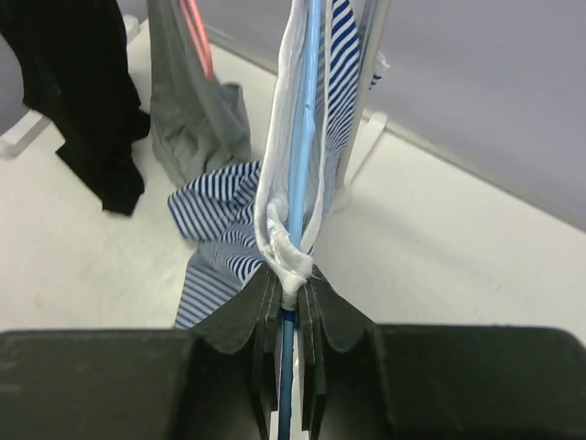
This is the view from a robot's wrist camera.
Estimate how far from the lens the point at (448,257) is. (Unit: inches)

approximately 22.2 in

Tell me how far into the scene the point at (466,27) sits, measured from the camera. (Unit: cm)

approximately 49.1 cm

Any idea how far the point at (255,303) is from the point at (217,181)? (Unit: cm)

approximately 45.4 cm

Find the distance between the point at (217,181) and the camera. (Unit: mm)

approximately 532 mm

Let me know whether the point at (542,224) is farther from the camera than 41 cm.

yes

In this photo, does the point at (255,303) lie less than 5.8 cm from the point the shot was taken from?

no

